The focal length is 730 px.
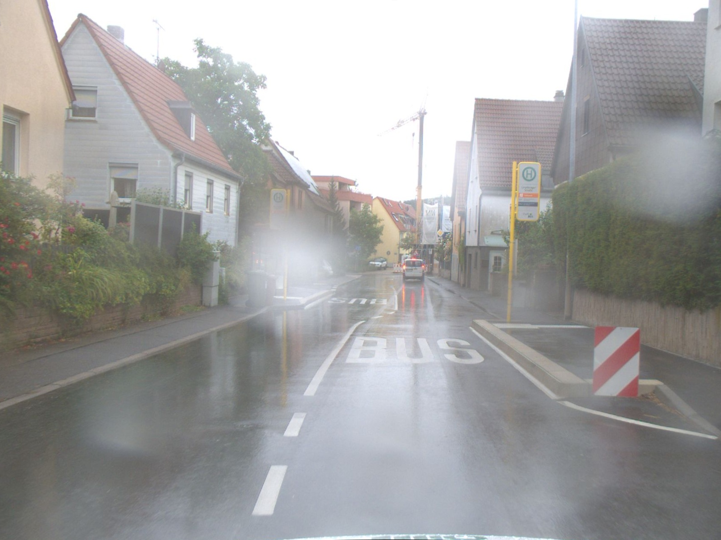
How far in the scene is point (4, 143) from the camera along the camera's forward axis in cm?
1440

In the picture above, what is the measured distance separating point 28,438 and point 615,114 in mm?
19550

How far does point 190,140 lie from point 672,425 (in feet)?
82.0

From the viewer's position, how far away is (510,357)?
8291mm

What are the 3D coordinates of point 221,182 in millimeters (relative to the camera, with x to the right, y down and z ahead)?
(-5941, -3577, 31283)

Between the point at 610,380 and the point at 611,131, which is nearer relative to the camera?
the point at 610,380

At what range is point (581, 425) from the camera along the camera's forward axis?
8.03 m

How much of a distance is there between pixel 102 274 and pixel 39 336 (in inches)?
84.3

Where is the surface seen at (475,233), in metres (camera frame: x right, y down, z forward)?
(6.65, -2.02, 41.83)

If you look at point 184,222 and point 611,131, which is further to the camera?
point 611,131

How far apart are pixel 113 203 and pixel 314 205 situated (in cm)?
4019

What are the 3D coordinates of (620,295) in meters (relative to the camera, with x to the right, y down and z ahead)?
(5.27, 0.49, 14.52)

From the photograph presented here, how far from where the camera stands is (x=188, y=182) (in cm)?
2694

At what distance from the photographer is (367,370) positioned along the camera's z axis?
406 inches

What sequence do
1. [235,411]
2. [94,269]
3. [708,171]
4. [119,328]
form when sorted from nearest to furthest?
[235,411] < [708,171] < [94,269] < [119,328]

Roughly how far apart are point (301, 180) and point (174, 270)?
3658 centimetres

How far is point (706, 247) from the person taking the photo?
10.1m

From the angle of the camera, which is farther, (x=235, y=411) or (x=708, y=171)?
(x=708, y=171)

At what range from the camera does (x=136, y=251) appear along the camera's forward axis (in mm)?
16408

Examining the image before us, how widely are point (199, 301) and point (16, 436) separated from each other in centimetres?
1005

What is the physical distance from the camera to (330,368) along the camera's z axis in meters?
10.7

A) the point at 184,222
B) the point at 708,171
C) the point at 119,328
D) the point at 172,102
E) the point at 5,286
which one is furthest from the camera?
the point at 172,102

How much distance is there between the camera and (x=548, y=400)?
26.8 feet
